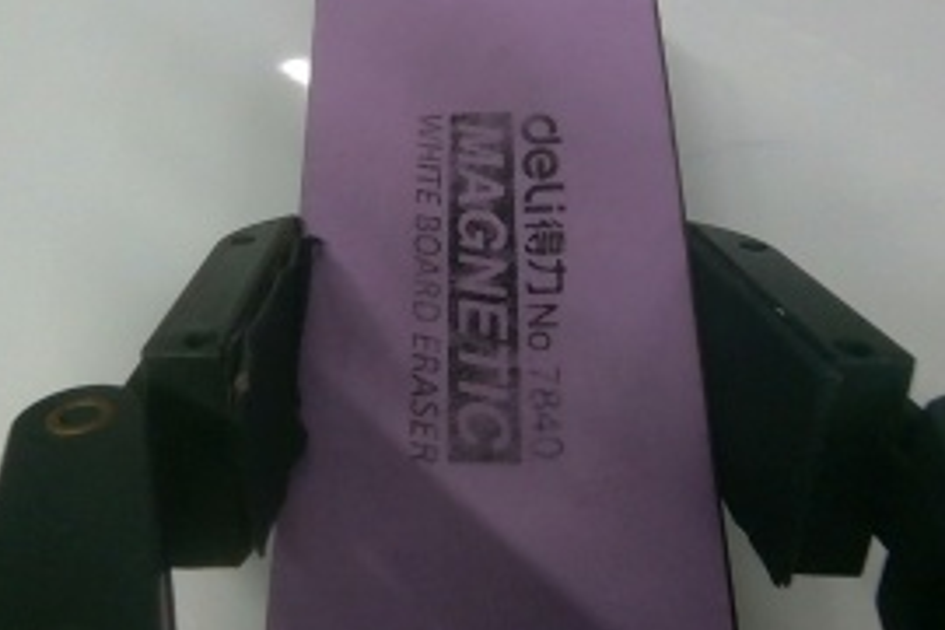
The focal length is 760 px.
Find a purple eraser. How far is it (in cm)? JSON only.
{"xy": [502, 526], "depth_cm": 7.6}
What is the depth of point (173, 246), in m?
0.134
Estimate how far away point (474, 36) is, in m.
0.095
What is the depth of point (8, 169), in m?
0.142
